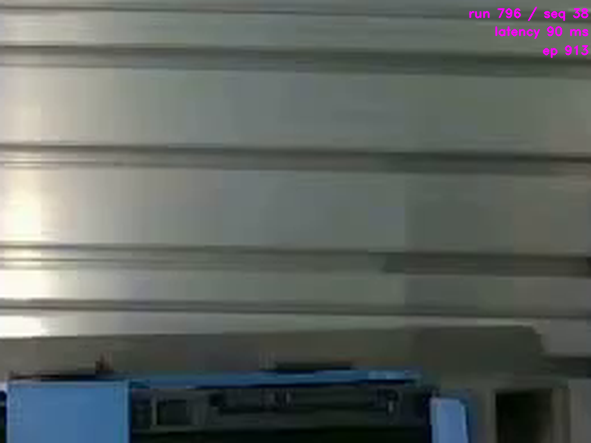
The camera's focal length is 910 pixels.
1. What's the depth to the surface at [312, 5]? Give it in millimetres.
379 mm
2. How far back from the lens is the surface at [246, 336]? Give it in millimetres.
347 mm
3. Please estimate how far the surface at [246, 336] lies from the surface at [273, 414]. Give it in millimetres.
150 mm
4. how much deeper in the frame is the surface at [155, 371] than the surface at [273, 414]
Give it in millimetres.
141 mm
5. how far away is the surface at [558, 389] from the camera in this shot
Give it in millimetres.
323 mm
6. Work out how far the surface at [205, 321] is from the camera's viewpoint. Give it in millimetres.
352 mm
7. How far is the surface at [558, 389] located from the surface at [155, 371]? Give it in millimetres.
143 mm
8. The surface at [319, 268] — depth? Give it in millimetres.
363 mm
